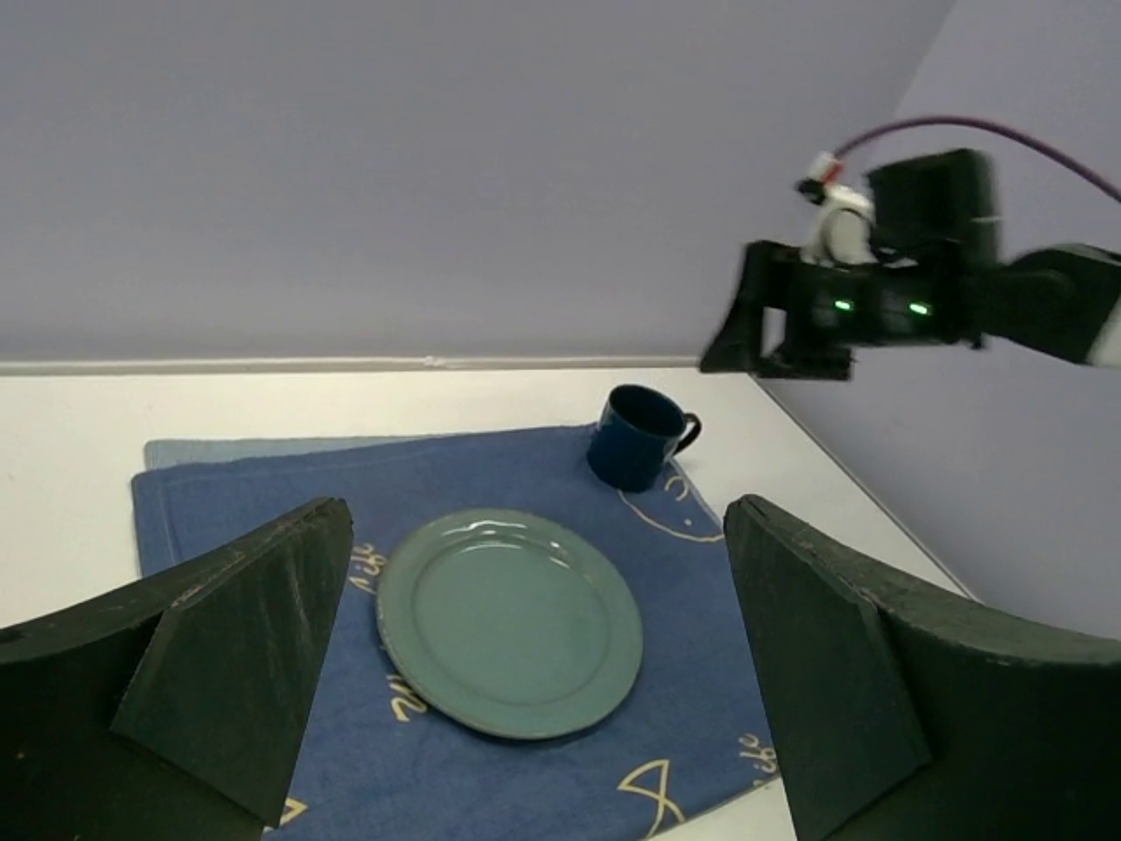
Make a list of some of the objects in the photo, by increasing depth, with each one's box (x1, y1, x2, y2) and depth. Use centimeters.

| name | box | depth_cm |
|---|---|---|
| blue cloth placemat | [133, 428, 776, 841] | 52.7 |
| green plate | [377, 510, 643, 739] | 55.1 |
| dark blue mug | [587, 384, 702, 492] | 69.4 |

